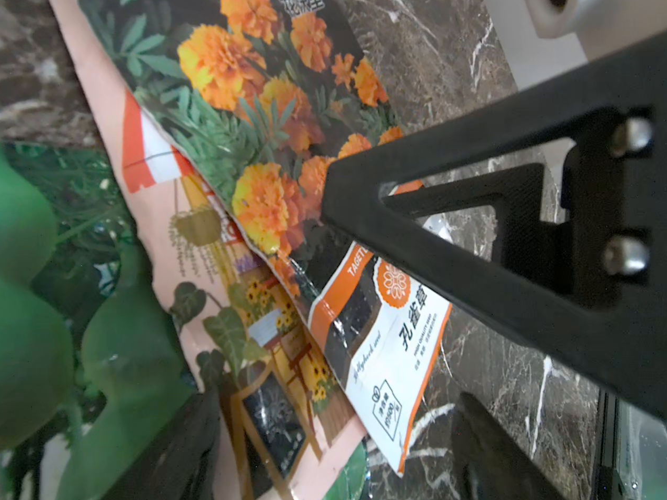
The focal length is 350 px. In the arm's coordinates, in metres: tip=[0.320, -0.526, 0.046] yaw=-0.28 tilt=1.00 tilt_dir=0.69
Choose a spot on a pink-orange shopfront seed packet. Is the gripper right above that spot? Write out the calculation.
Pink-orange shopfront seed packet: at (291, 426)
Spot straight below the gripper: (281, 399)
Gap right in the picture ≈ 0.004 m
Gap up in the picture ≈ -0.007 m
Picture right, in the arm's axes = (cos(yaw), sin(yaw)) = (cos(-0.28), sin(-0.28)) = (0.961, -0.276)
Picture up, in the arm's axes = (-sin(yaw), cos(yaw)) = (0.276, 0.961)
Move = gap right × picture right + gap up × picture up = 0.004 × (0.961, -0.276) + (-0.007) × (0.276, 0.961) = (0.002, -0.008) m
Target = tip + move = (0.320, -0.526) + (0.002, -0.008) = (0.322, -0.534) m
Length of the move = √(0.002² + (-0.008)²) = 0.008 m
Lined up (within 0.02 m)? 0.008 < 0.02, so yes
